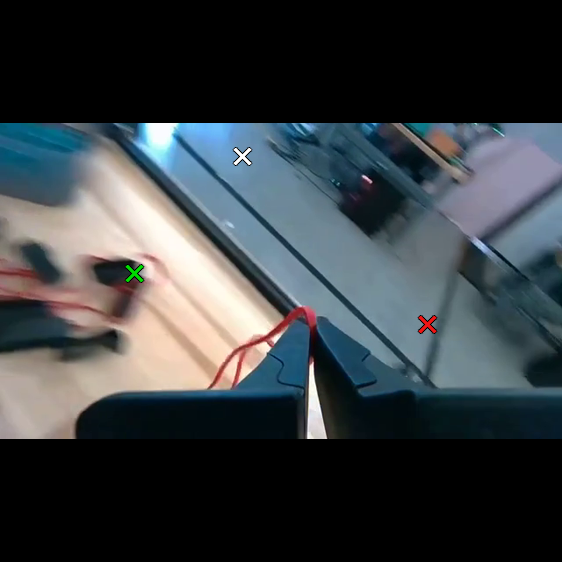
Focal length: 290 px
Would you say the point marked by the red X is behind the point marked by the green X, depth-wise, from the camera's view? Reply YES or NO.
YES
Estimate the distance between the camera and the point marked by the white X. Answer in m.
The point marked by the white X sits about 2.53m away.
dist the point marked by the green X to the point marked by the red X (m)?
2.40m or so.
